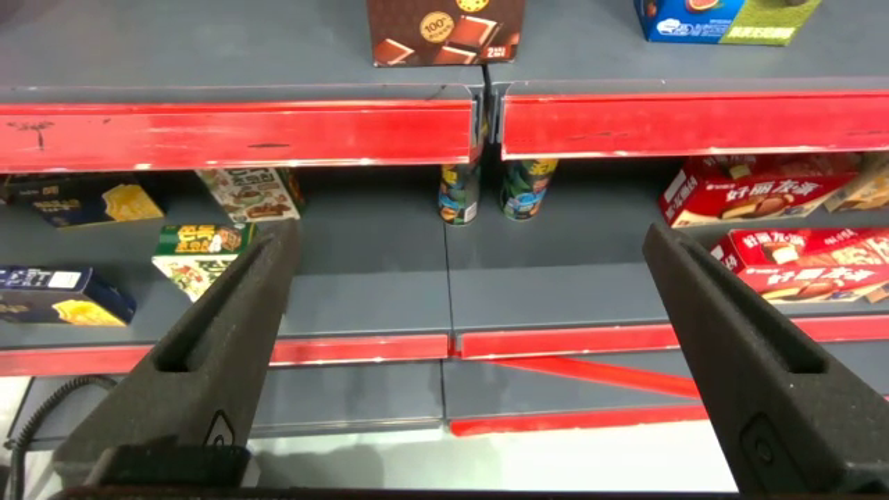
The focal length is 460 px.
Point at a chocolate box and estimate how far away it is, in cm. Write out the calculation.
Location: (427, 32)
Edges: (371, 33), (520, 33)
Span in pixels = 520 − 371 = 149 px
Real span ≈ 8.9 cm
Distance = focal length × real span ÷ span in pixels = 460 × 8.9 ÷ 149 = 27.5 cm
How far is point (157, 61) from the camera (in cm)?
28.2
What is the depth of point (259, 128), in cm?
28.2
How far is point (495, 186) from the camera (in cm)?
71.1
